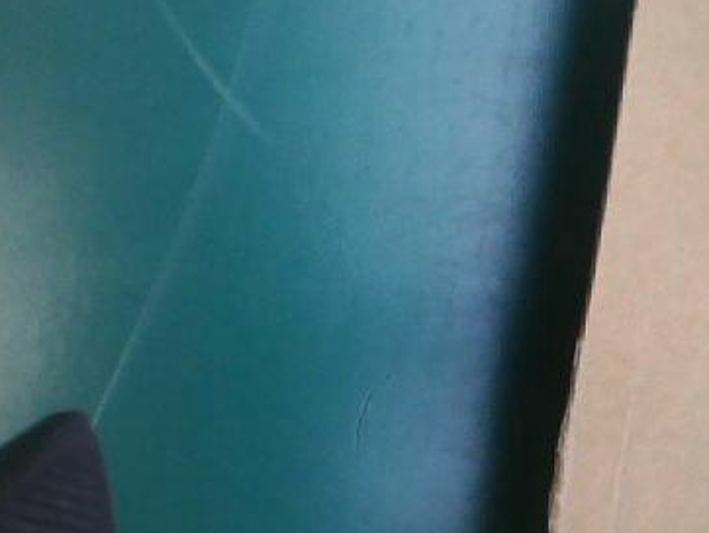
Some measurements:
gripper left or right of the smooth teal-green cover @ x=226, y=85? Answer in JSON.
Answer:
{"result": "right"}
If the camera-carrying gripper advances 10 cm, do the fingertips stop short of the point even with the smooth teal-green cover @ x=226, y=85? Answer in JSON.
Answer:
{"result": true}
